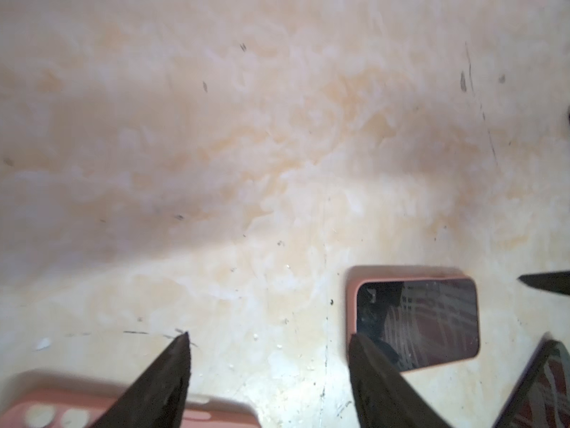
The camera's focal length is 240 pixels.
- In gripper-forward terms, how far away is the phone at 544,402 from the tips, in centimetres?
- about 8 cm
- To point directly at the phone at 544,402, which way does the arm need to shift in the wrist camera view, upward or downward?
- down
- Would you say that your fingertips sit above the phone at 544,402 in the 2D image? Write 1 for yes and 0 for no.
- 1
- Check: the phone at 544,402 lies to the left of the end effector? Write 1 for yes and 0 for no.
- 0
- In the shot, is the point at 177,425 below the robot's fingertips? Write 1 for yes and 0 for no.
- 1
